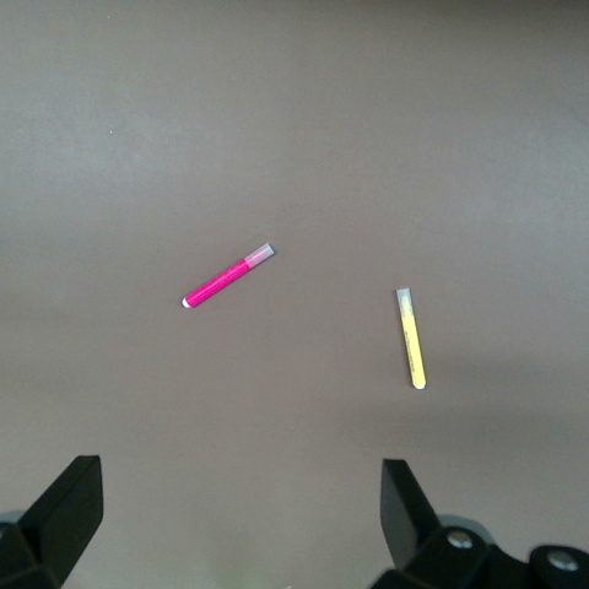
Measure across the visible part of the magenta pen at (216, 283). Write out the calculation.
Physical span ~ 13.5 cm
Edges: (183, 306), (272, 246)
Span in pixels = sqrt((272 - 183)**2 + (306 - 246)**2) = 107 px
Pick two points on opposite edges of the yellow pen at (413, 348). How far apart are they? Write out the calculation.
Physical span ~ 13.3 cm
Edges: (403, 288), (420, 389)
Span in pixels = sqrt((420 - 403)**2 + (389 - 288)**2) = 102 px
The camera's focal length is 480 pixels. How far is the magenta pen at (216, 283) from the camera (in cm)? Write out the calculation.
Distance from the camera = focal length * physical span / span in pixels = 480 * 13.5 / 107 = 60.6 cm
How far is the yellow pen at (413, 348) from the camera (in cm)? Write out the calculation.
Distance from the camera = focal length * physical span / span in pixels = 480 * 13.3 / 102 = 62.6 cm
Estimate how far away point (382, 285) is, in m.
0.60
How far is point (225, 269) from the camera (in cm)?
60.5
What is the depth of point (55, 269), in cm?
61.2
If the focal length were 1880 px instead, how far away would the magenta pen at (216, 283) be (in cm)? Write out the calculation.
Distance from the camera = focal length * physical span / span in pixels = 1880 * 13.5 / 107 = 237.2 cm
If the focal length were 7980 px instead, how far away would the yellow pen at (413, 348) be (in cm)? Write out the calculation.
Distance from the camera = focal length * physical span / span in pixels = 7980 * 13.3 / 102 = 1040.5 cm
